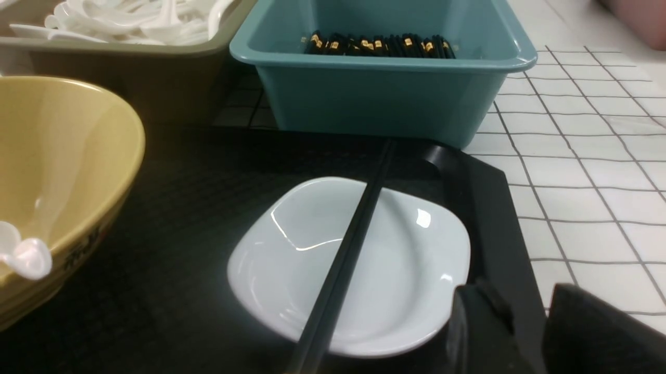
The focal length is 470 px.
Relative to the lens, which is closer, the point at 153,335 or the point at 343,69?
the point at 153,335

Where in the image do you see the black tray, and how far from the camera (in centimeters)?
[182, 234], 33.0 centimeters

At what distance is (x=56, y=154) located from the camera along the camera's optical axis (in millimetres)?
324

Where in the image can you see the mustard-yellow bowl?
(63, 171)

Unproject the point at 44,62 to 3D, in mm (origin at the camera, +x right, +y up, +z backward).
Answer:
(-237, 106, -376)

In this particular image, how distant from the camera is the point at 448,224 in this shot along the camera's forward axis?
0.967 ft

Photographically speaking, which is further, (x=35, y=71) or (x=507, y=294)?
(x=35, y=71)

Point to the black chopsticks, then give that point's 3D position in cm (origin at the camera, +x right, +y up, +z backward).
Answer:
(348, 254), at (0.4, -3.5, -28.1)

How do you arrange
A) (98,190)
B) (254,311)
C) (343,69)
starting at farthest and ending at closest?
(343,69)
(98,190)
(254,311)

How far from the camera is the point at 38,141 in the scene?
1.073 ft

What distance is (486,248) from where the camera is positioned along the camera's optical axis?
11.10 inches

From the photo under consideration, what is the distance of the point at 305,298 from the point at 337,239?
51mm

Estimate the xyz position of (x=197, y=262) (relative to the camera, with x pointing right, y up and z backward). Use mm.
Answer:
(-95, -44, -310)

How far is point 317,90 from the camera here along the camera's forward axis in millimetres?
373

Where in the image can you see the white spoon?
(26, 256)

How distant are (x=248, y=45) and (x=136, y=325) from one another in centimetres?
22.4

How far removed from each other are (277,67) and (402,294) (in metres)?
0.191

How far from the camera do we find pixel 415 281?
0.945 feet

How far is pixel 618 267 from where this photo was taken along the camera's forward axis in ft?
1.039

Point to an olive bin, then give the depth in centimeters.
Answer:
[130,73], 37.8 centimeters

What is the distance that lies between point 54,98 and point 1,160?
0.060 m

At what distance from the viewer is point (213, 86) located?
1.353ft

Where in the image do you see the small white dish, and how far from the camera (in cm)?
(411, 270), 29.6 cm
